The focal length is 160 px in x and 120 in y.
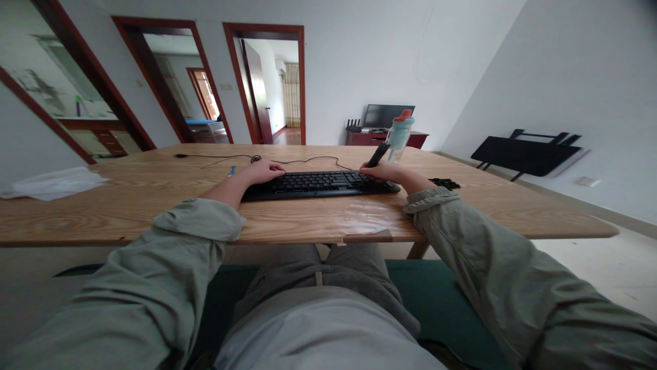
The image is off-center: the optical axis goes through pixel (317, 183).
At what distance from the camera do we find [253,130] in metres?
2.628

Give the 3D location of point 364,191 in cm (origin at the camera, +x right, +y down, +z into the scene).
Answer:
(12.2, 2.9, 41.4)

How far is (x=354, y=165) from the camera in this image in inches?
24.09

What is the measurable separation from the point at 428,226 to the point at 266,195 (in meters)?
0.335

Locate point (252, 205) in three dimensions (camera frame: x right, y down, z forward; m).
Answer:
(-0.146, 0.066, 0.354)

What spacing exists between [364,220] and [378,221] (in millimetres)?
28

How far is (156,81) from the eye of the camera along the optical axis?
1.985 metres

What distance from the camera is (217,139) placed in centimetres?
485.2

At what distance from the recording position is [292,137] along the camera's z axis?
18.247ft

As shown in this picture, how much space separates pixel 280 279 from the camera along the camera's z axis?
0.389 metres

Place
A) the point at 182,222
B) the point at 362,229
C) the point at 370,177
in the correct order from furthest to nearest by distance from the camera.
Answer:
the point at 370,177, the point at 362,229, the point at 182,222

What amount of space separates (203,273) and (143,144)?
311.9 cm

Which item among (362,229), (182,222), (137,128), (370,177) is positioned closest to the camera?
(182,222)

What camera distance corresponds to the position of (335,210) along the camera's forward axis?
34.3cm

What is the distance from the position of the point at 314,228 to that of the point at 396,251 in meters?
0.661

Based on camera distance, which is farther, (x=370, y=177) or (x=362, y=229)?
(x=370, y=177)

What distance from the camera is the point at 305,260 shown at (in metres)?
0.479

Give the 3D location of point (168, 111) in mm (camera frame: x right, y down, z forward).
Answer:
(-2201, -1392, 2324)

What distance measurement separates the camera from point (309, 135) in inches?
101.02

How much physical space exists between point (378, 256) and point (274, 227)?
407mm

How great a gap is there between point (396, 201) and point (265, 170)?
1.062 ft

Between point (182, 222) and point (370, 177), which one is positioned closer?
point (182, 222)
